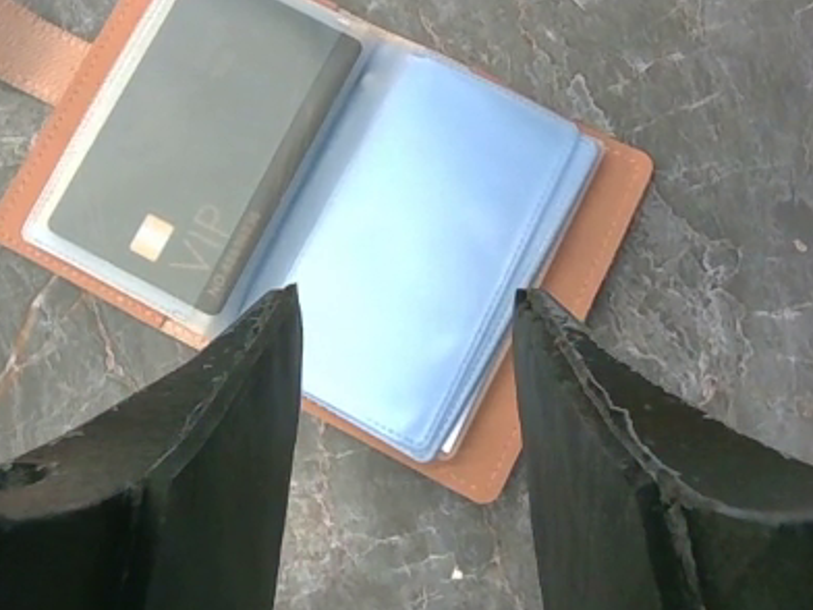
Q: Can you tell how far the dark grey VIP card is from the camera? Roughly is fine. Tell me briefly.
A: 0.24 meters or so.
Q: How long is it, the dark grey VIP card? Roughly is fine. Answer in a sentence.
A: It comes to about 0.08 meters.
Q: Set the gripper width for the dark grey VIP card: how wide is it? Roughly is fine. Tell me briefly.
A: The dark grey VIP card: about 0.05 meters.
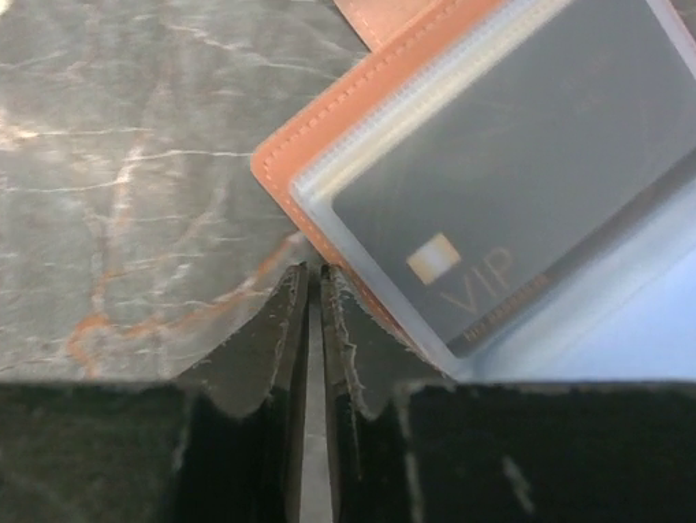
Q: Can you tell how far the dark grey VIP card is from the camera? Roughly is fine. Tell me briefly.
A: 0.14 meters or so.
